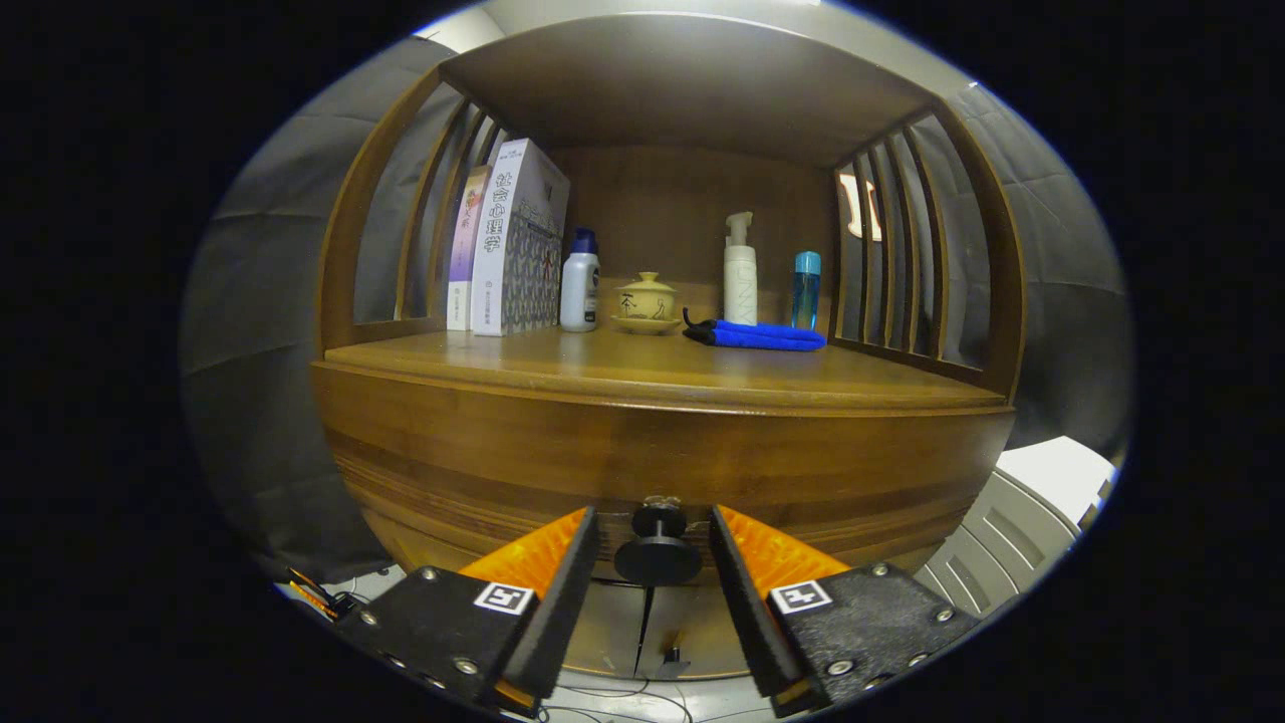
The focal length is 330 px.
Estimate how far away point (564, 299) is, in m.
0.350
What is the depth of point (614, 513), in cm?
15.9
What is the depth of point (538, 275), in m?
0.359
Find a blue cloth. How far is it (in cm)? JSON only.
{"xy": [758, 334], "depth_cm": 32.2}
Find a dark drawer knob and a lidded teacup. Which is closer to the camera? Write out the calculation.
Dark drawer knob: pixel (658, 552), depth ≈ 11.6 cm
Lidded teacup: pixel (646, 301), depth ≈ 35.9 cm
Comparison: 11.6 < 35.9
Closer to the camera: dark drawer knob
